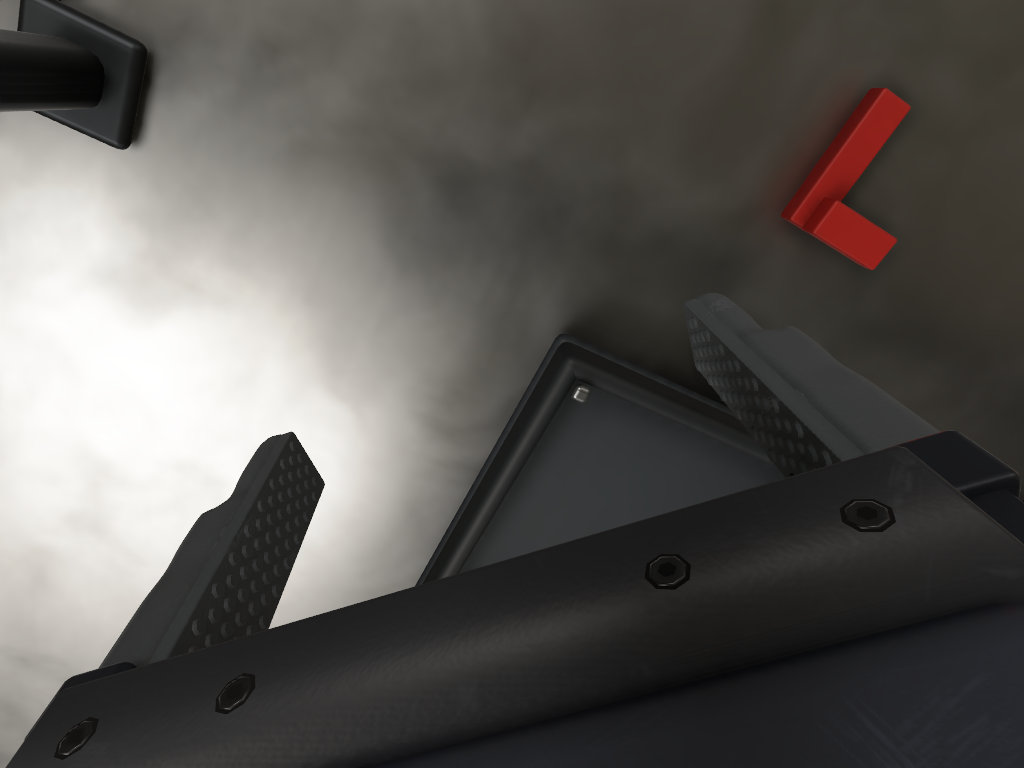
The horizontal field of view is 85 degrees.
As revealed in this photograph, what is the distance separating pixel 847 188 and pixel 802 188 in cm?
1.3

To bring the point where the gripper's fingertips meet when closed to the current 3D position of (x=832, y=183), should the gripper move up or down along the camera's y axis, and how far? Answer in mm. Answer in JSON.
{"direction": "up", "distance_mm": 70}

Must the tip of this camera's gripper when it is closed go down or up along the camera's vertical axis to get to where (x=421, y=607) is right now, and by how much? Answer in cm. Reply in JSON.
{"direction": "down", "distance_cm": 2.2}

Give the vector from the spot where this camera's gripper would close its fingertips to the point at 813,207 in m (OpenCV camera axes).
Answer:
(0.106, -0.063, 0.032)

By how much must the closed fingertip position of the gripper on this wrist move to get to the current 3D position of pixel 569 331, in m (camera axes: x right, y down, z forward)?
(0.027, -0.024, 0.056)

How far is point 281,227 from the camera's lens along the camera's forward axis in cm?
18.9

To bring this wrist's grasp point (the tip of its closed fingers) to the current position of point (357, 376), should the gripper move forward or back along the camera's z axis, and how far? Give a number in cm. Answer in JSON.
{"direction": "forward", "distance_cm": 5.9}

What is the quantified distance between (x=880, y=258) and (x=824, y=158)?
3.8cm

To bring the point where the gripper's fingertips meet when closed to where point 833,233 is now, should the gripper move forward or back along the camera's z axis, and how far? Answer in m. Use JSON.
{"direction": "forward", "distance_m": 0.028}

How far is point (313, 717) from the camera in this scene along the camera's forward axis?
58 millimetres

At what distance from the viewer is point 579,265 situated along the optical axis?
0.658 feet

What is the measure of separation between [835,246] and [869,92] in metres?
0.048

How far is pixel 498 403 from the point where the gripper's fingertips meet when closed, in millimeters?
68

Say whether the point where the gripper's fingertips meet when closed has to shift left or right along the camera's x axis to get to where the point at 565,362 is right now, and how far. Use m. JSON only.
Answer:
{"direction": "right", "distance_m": 0.023}

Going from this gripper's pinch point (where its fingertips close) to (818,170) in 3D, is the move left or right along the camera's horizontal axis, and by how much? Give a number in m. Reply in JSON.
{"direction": "right", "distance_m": 0.107}

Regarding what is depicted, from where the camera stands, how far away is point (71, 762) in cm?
6.3

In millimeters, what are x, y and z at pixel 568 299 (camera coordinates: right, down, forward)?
(21, -31, 206)

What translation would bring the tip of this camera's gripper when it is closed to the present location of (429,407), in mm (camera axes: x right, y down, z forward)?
(-27, 5, 67)

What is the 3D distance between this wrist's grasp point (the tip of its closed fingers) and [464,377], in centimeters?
6.4

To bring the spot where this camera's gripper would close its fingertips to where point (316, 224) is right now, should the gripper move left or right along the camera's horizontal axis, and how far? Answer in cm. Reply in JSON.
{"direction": "left", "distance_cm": 6.0}
